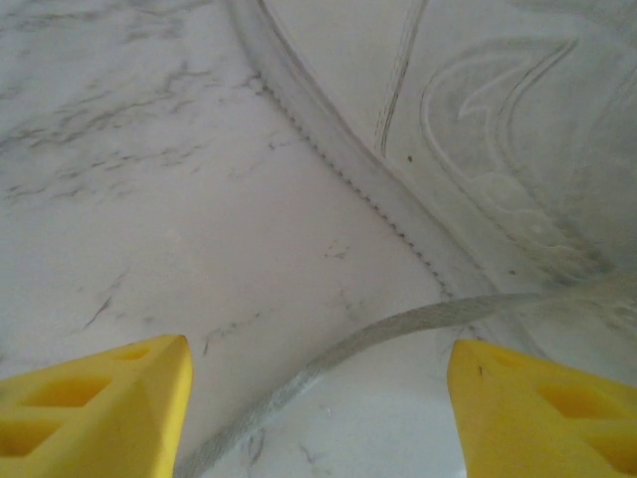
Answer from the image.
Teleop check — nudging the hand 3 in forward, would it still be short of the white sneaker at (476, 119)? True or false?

False.

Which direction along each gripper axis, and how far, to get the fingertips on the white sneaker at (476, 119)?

1.5 in to the right / 2.0 in up / 1.2 in forward.

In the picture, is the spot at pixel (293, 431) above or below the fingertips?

Below.

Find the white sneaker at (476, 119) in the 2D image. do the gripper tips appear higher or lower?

Lower.

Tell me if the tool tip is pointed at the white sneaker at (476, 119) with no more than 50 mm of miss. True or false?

False.

